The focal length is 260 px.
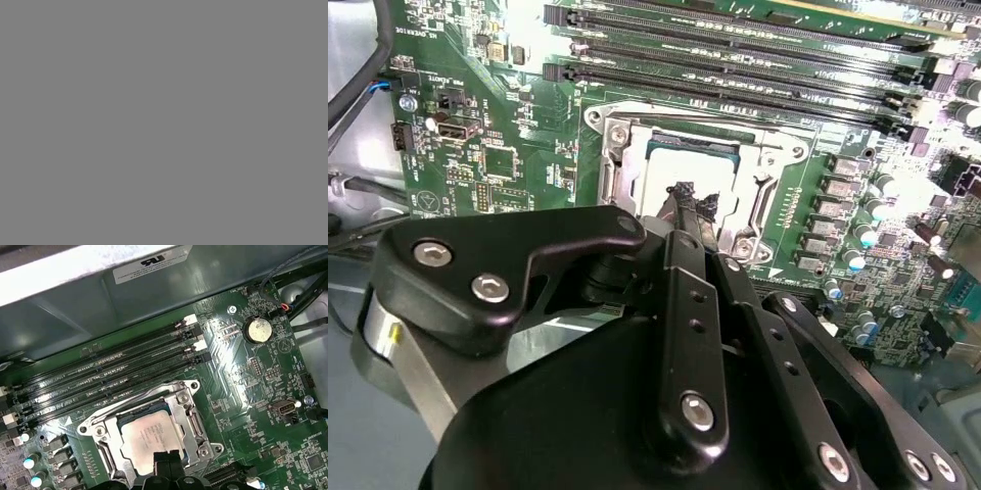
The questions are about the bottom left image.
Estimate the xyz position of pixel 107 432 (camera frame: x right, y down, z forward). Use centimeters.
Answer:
(-4.4, 5.1, 19.7)

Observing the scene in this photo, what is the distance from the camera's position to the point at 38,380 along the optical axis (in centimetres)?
19.1

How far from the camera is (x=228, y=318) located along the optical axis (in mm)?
211

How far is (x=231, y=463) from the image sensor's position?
211 mm

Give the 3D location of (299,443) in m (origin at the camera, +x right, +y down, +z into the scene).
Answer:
(0.115, 0.065, 0.220)

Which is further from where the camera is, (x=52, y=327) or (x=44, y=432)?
(x=44, y=432)

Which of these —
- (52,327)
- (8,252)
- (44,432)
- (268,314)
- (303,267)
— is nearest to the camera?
(8,252)

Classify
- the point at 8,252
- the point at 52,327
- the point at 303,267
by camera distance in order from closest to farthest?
1. the point at 8,252
2. the point at 52,327
3. the point at 303,267

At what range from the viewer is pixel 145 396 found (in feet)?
0.656

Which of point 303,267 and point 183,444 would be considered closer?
point 183,444

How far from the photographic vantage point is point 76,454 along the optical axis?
197 mm

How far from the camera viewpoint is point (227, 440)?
0.212m

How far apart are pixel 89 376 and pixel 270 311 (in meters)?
0.156

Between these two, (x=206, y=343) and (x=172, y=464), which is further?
(x=206, y=343)

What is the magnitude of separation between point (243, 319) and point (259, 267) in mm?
47

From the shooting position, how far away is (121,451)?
0.195 m

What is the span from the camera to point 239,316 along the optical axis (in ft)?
0.695

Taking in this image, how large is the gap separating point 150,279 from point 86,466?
0.156 m

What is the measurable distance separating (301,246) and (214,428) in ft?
0.470

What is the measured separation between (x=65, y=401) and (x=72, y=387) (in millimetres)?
12

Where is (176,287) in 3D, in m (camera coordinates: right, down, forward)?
(0.007, -0.045, 0.141)

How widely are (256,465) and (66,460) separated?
15.4 centimetres

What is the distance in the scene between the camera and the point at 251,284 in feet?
0.694
